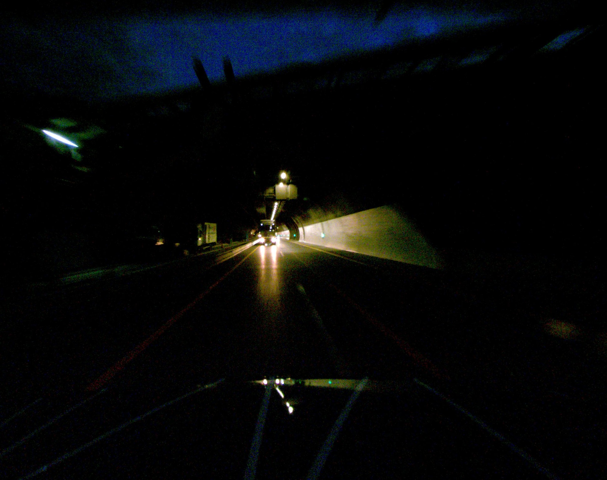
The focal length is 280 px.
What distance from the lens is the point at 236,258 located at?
1988 cm

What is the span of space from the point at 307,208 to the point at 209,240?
46.6 feet

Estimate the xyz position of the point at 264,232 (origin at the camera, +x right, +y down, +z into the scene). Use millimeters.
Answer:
(-6255, -1272, 44146)

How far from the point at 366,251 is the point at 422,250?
6.95 meters

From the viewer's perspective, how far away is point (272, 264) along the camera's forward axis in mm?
15335

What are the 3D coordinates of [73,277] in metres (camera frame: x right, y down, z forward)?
(-10.05, 1.67, 11.25)

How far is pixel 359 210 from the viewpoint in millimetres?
20098

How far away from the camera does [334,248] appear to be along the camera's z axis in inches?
1086

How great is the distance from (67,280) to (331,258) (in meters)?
13.8

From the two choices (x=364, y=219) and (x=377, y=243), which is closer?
(x=377, y=243)

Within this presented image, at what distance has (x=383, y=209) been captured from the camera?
1609 cm

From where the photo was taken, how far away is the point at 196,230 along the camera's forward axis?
25782 mm

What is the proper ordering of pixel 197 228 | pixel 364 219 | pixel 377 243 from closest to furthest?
pixel 377 243 → pixel 364 219 → pixel 197 228

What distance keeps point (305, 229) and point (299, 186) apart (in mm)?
24910

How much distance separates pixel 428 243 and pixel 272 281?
263 inches

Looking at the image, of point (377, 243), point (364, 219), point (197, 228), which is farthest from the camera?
point (197, 228)

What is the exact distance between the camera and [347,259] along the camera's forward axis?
17.4 metres

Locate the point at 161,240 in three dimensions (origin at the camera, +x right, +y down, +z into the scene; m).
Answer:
(-9.28, 0.07, 17.40)

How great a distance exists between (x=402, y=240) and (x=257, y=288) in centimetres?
870

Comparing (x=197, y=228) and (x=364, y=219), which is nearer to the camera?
(x=364, y=219)

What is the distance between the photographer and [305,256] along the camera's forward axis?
20794mm

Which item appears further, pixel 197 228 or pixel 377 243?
pixel 197 228

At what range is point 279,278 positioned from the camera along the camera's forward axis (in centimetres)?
1071
